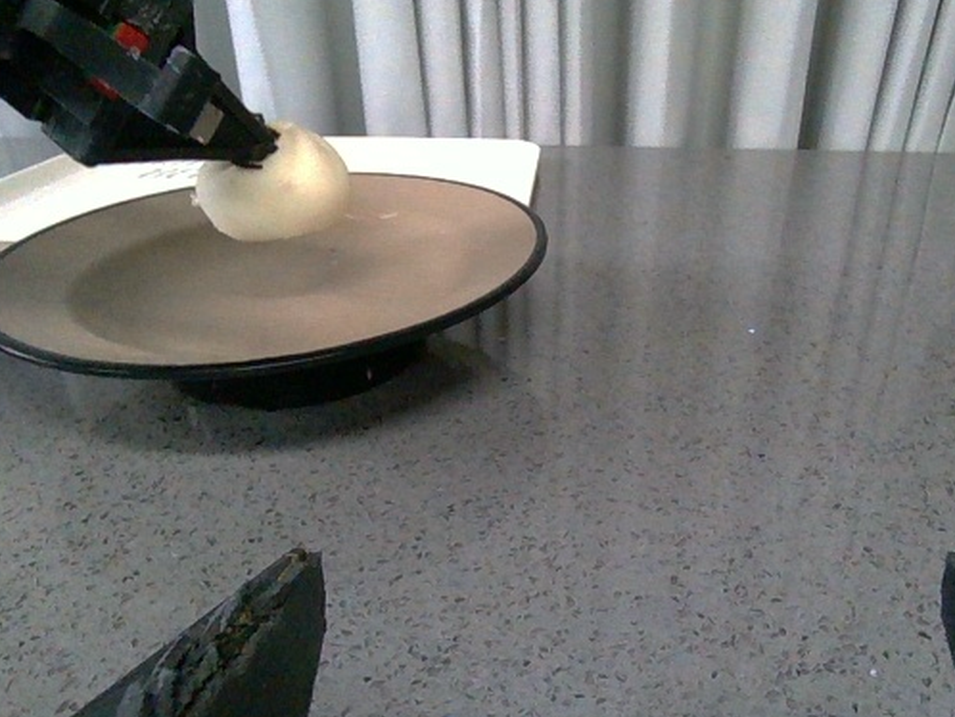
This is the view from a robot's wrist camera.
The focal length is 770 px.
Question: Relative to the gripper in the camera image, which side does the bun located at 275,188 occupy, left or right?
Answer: Left.

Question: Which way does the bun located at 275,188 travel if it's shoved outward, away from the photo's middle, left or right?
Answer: Left.

